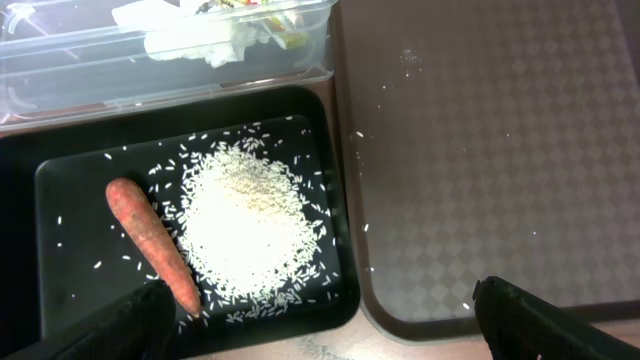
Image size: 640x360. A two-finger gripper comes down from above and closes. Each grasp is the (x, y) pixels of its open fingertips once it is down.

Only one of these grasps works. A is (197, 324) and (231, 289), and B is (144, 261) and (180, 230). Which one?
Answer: B

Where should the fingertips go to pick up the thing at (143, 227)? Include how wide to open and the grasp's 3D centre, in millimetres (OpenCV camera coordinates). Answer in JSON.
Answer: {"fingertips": [[139, 261], [185, 230]], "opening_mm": 44, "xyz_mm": [-131, 54, 266]}

